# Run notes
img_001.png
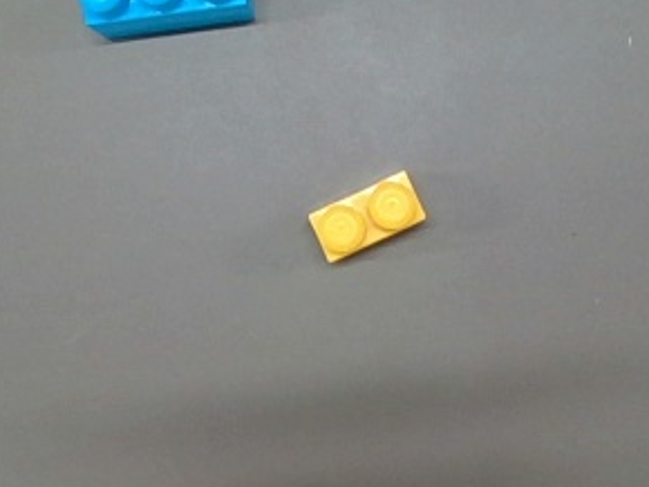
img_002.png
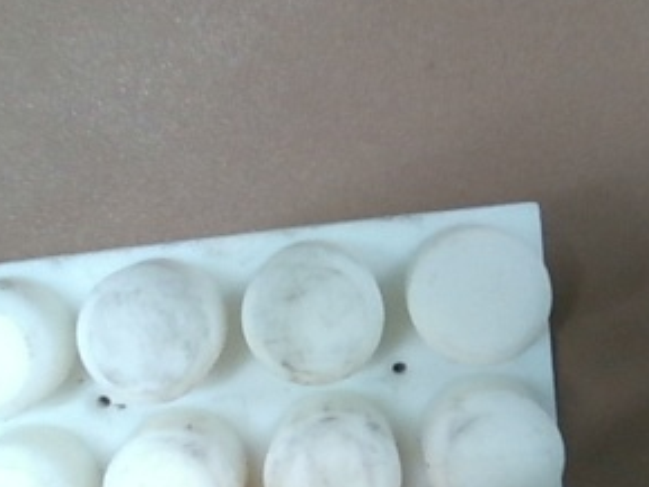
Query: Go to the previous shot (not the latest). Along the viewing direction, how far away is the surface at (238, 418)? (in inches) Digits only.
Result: 21.6
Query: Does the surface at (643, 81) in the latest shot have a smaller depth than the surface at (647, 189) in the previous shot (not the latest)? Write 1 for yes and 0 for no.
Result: 1
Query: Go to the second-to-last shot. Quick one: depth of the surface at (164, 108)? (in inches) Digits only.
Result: 21.4
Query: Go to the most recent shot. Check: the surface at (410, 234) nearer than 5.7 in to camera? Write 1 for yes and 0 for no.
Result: 0
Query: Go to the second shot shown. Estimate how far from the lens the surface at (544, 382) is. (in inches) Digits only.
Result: 7.1
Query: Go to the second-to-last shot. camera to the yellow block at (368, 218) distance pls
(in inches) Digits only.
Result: 19.9
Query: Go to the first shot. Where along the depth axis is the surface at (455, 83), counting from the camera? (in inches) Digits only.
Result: 21.1
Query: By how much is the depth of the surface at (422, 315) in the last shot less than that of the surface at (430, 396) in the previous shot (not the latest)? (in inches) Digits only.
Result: 14.6
